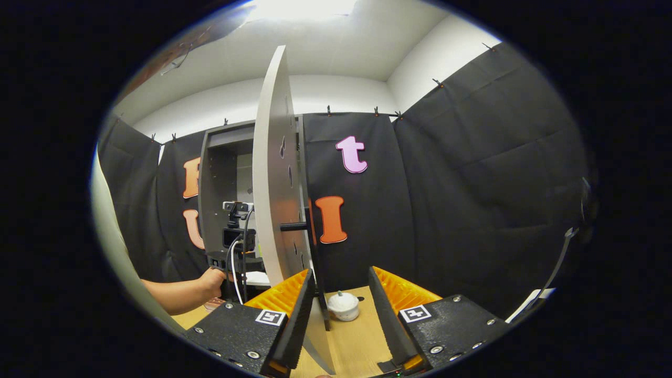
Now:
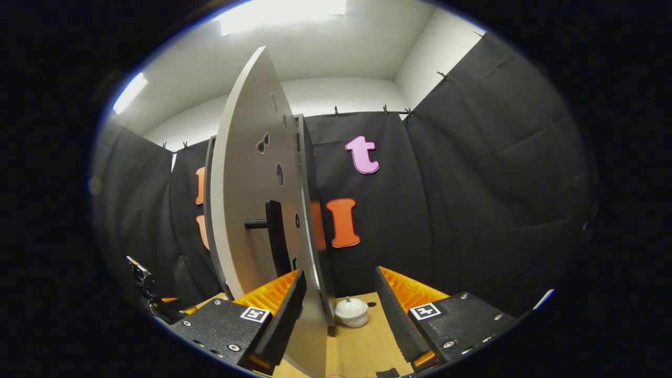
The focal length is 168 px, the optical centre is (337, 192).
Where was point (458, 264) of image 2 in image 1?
[440, 261]
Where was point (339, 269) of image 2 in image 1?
[329, 264]
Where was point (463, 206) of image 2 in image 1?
[446, 207]
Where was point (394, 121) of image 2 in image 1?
[384, 123]
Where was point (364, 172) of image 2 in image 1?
[353, 172]
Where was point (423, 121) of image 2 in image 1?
[412, 124]
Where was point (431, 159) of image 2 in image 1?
[417, 162]
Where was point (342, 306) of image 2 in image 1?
[334, 300]
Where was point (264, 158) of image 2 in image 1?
[283, 162]
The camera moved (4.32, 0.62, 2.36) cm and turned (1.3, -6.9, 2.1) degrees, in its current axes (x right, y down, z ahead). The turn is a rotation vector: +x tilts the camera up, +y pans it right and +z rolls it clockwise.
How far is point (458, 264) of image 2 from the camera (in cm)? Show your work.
Same point in image 1: (440, 261)
Lens distortion: too large to triangulate
Estimated depth ≈ 51.3 cm
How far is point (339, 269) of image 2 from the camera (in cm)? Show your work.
Same point in image 1: (329, 264)
Lens distortion: too large to triangulate
Estimated depth ≈ 67.8 cm
